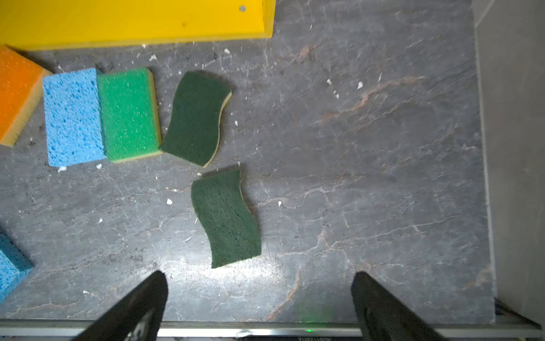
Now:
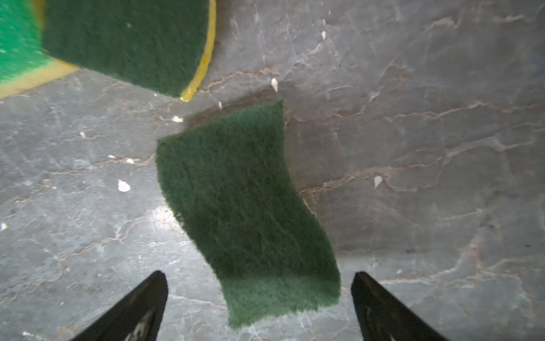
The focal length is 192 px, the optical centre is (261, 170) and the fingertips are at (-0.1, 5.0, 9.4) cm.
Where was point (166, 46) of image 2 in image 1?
[202, 150]
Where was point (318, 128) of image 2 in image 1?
[255, 180]
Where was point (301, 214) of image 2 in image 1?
[244, 211]
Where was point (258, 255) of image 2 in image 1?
[227, 229]
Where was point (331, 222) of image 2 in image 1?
[261, 221]
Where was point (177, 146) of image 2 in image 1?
[200, 183]
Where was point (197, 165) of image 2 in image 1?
[206, 191]
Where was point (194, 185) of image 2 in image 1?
[205, 198]
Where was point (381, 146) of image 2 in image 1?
[280, 189]
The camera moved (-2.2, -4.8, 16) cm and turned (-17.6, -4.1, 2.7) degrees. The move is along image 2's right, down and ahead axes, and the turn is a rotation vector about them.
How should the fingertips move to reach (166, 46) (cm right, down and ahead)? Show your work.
Match in image 1: (202, 150)
Lens distortion: small, but non-square pixels can throw off triangulation
Depth by eye ≈ 8.3 cm
Right of the camera ≈ -4.1 cm
Down from the camera ≈ -5.1 cm
Offset = (right, down, depth) - fingertips = (-4.1, -5.1, 8.3) - (-0.1, 5.0, 9.4) = (-4.0, -10.1, -1.1) cm
Would closing now pinch that exact spot? no
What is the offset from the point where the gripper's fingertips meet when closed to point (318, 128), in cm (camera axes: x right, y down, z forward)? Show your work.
Match in image 1: (255, 180)
Lens distortion: small
Without the rotation = (255, 180) rotated by (17.6, 4.1, -2.7) degrees = (268, 120)
Disparity in x = 268 - 318 = -50 px
Pixels from centre = 268 - 261 = 7 px
Depth = (focal length * move right - pixels from centre * move ahead) / disparity = (192 * (-2.2) - 7 * 16) / (-50) = (-422.4 - 112) / (-50) = -534.4 / (-50) = 10.7 cm
Right of the camera = (x - centre x) * depth / focal length = (318 - 261) * 10.7 / 192 = 3.2 cm
Down from the camera = (y - centre y) * depth / focal length = (128 - 170) * 10.7 / 192 = -2.3 cm
Offset = (right, down, depth) - fingertips = (3.2, -2.3, 10.7) - (-0.1, 5.0, 9.4) = (3.3, -7.3, 1.3) cm
Would closing now pinch that exact spot? no
